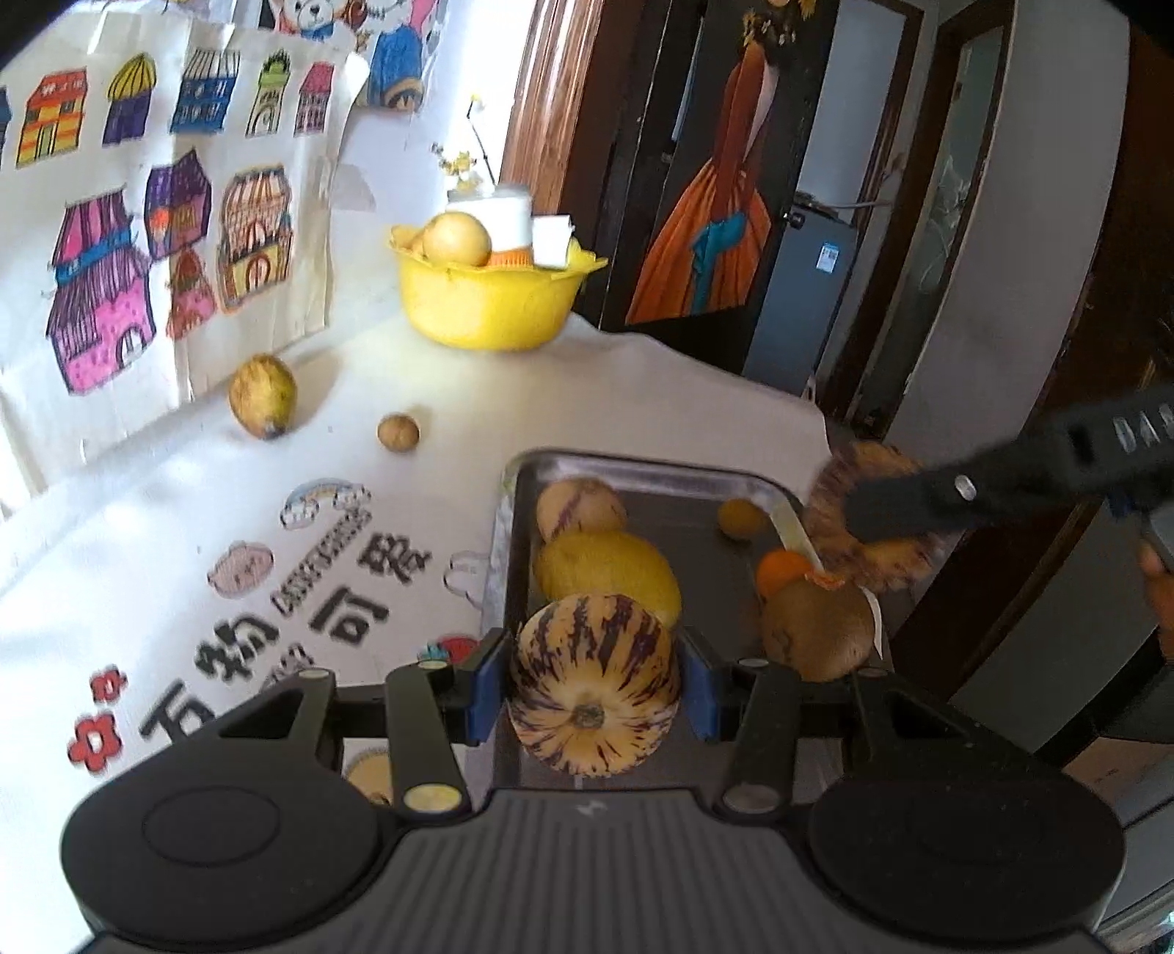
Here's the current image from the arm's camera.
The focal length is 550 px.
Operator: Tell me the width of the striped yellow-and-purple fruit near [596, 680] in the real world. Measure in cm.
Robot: 3.9 cm
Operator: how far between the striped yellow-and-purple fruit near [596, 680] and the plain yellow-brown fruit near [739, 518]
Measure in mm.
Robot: 237 mm
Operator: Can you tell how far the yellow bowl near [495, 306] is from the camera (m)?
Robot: 0.445 m
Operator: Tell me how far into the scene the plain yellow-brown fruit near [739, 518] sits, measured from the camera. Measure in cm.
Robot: 33.2 cm
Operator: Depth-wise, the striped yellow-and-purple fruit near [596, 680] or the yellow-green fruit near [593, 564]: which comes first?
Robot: The striped yellow-and-purple fruit
